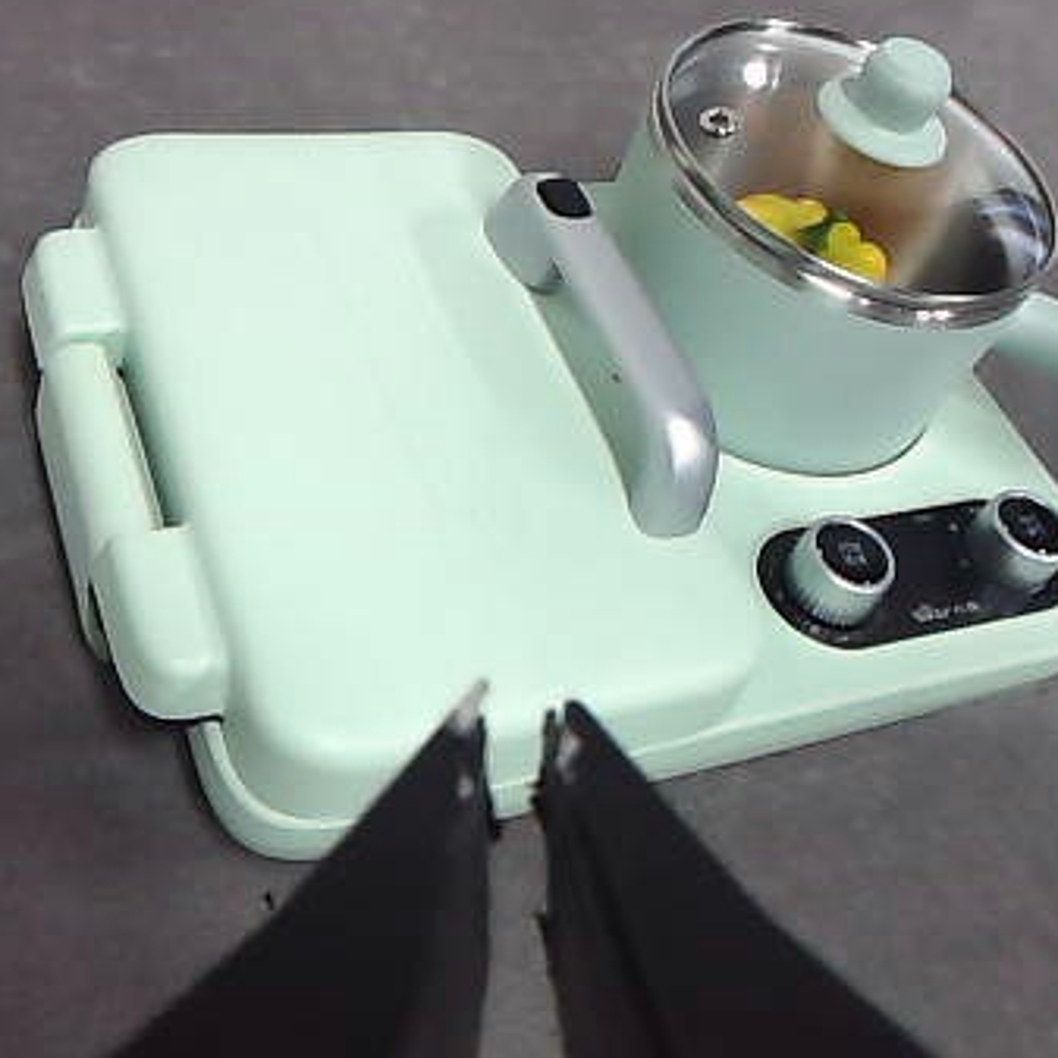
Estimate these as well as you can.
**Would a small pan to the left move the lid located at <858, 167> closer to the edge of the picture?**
Yes.

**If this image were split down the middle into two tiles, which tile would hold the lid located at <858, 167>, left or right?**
Right.

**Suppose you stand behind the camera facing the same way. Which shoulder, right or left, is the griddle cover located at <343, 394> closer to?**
Left.

